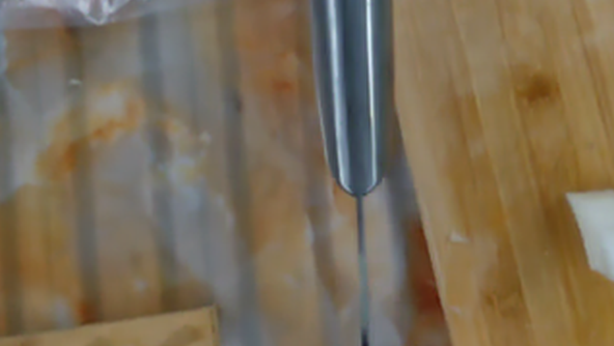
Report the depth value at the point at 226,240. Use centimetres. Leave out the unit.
44.1
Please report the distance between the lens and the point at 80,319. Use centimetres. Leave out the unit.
45.0
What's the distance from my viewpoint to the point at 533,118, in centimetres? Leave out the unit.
40.4
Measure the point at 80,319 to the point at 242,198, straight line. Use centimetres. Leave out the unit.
10.1
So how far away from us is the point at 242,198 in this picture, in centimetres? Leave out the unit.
43.9
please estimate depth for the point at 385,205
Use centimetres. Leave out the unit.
43.0
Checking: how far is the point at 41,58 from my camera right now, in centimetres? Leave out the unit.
45.1
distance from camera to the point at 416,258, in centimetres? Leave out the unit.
42.9
